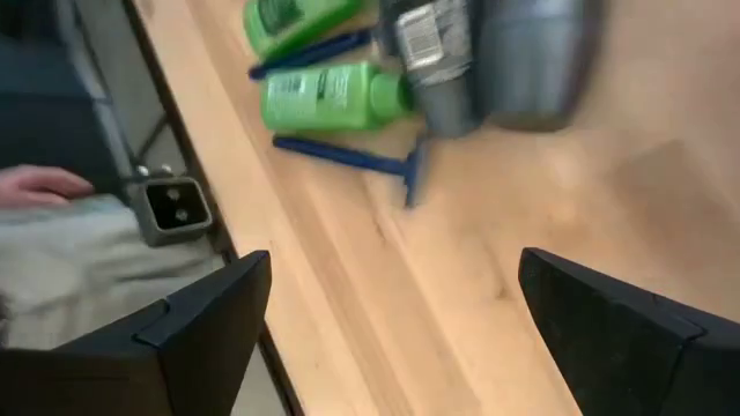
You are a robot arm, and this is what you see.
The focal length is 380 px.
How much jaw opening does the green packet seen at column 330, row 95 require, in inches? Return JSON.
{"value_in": 1.4}
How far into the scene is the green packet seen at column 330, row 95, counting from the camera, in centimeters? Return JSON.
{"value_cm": 20.7}
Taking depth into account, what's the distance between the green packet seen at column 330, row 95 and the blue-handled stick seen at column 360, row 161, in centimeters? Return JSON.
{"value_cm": 4.0}
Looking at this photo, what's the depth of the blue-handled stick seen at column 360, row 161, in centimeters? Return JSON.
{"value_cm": 21.4}
